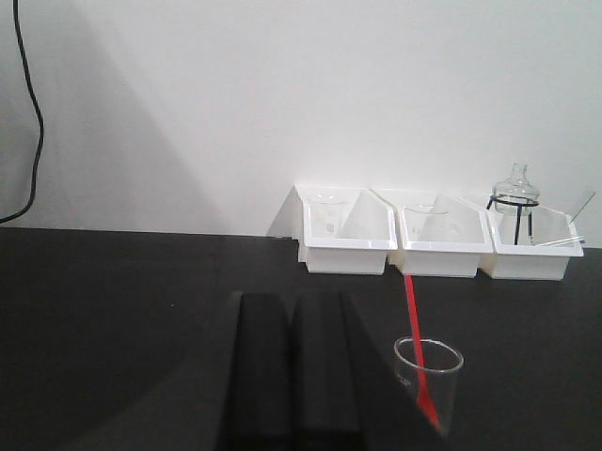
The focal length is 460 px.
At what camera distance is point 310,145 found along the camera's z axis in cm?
93.3

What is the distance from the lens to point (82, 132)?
34.87 inches

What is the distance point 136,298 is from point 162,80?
1.437 ft

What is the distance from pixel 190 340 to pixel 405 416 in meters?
0.496

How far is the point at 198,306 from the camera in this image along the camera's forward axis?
0.621 m

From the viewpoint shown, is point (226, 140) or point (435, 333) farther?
point (226, 140)

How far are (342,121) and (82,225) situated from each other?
55.4cm

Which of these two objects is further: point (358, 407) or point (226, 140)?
point (226, 140)

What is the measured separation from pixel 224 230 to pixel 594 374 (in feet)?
2.149

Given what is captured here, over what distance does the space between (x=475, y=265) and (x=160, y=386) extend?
2.602 feet

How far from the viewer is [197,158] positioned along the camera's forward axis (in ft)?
3.011

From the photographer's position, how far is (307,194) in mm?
918

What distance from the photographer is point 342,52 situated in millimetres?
900

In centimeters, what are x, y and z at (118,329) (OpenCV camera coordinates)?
(-19.9, 14.6, 55.3)

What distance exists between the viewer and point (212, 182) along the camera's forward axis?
3.054ft

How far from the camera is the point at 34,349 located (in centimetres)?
50.0

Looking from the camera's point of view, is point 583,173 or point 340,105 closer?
point 340,105

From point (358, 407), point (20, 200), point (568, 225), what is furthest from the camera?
point (20, 200)

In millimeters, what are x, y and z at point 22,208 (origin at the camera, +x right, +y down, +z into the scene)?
(-510, 4, 904)

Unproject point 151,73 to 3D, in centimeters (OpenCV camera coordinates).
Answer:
(-25.4, -24.7, 87.6)

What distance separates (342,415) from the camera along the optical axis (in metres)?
0.074

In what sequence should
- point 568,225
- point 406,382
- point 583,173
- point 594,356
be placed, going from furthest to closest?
point 583,173 > point 568,225 > point 594,356 > point 406,382

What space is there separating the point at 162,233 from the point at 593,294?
77.1 cm
